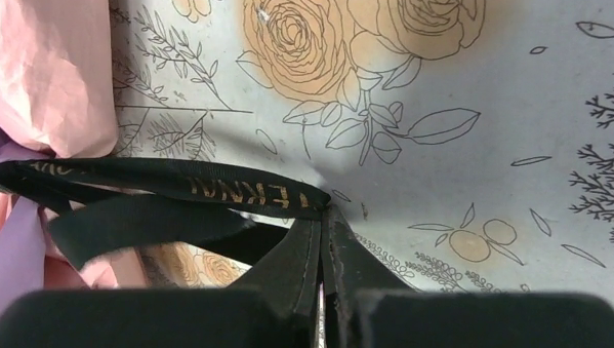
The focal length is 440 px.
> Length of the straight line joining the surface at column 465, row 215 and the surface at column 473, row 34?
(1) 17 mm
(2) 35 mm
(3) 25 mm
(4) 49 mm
(4)
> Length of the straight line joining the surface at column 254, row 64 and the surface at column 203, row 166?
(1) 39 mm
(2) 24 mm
(1)
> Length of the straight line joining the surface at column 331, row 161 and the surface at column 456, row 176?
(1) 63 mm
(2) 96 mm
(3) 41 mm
(3)
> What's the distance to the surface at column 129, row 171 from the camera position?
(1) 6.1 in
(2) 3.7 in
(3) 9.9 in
(1)
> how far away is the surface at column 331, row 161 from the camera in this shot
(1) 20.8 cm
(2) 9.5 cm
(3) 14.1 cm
(3)
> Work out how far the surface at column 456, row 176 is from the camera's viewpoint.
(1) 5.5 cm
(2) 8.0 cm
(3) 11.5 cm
(3)
